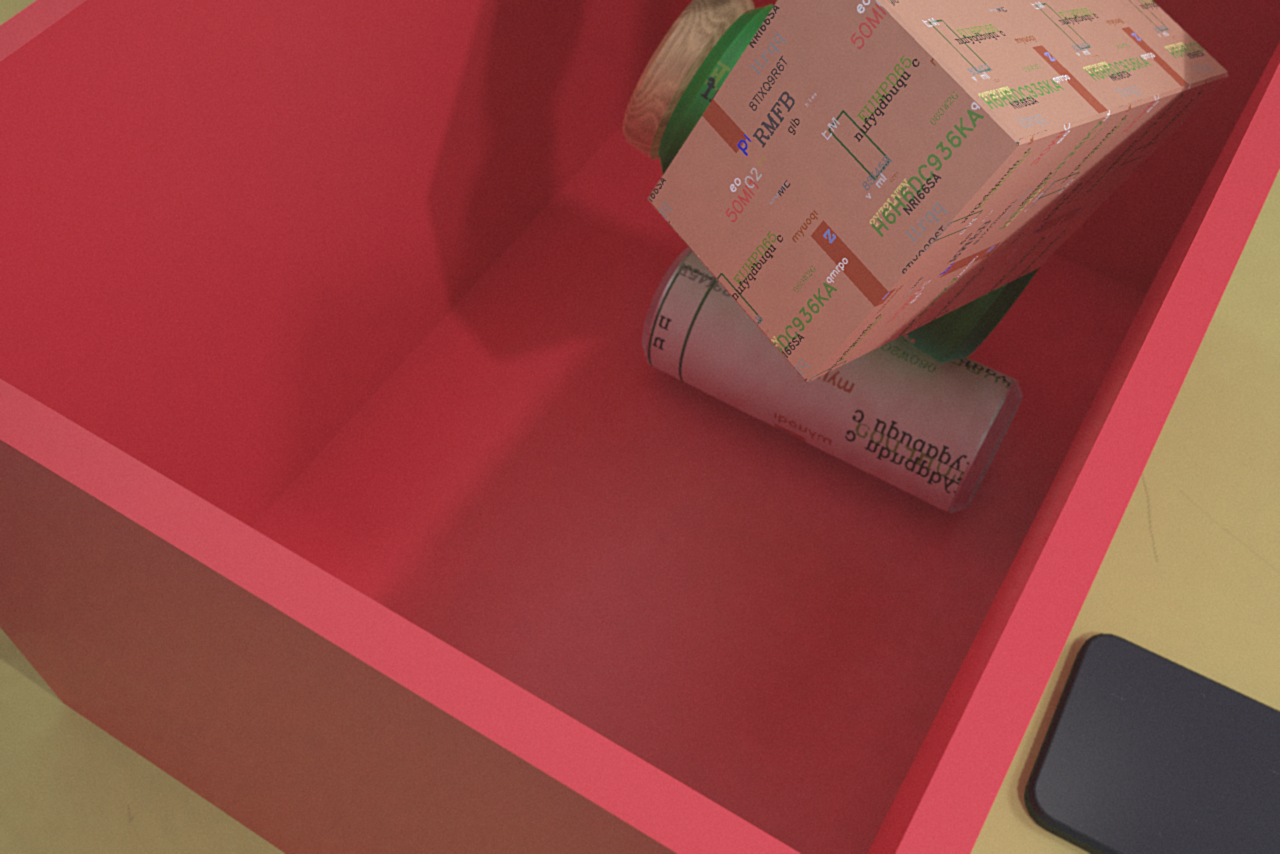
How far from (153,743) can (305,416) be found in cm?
12.9

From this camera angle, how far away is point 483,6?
0.448 meters

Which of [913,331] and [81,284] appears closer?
[81,284]

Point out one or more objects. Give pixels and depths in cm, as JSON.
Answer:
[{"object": "box", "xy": [917, 155], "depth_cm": 27.1}]

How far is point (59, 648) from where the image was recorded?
35.4 cm

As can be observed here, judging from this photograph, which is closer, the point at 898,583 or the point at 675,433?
the point at 898,583

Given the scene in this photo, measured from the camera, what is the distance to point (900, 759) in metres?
0.424

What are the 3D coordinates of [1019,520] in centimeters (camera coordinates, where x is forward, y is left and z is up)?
(47.9, -14.1, -3.5)

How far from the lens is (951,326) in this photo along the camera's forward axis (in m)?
0.418

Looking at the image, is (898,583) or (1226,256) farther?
(898,583)

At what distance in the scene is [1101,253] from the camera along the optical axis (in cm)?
54.3

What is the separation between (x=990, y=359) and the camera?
0.523m

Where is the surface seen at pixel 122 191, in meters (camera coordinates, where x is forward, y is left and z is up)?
(0.335, 0.134, 0.061)

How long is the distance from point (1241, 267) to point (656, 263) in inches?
10.00

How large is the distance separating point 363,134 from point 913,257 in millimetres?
212

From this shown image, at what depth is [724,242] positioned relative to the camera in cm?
31.0

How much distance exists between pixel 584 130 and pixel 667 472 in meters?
0.170

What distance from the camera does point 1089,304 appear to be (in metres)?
0.541
